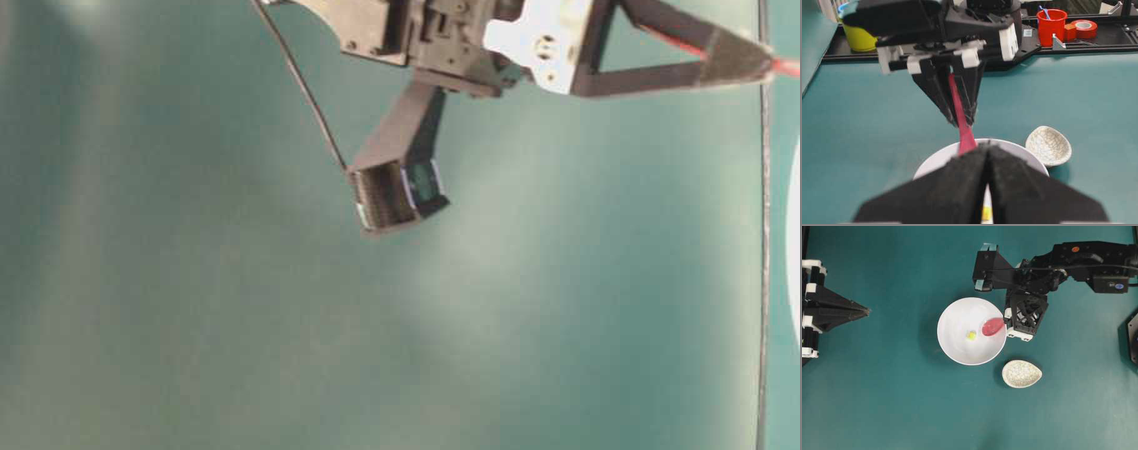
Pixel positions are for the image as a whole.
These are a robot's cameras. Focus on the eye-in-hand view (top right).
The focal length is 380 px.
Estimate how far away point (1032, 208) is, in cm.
6.3
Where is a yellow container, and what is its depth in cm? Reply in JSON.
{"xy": [859, 36], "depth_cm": 76.7}
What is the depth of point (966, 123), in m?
0.352
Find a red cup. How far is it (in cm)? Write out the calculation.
Pixel: (1051, 27)
Opposite edges: (1038, 28), (1064, 28)
Apparent size = 1064 - 1038 = 26 px
True size: about 5.4 cm
Distance from the camera = focal length * true size / apparent size = 380 * 5.4 / 26 = 78.9 cm
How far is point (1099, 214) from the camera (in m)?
0.064
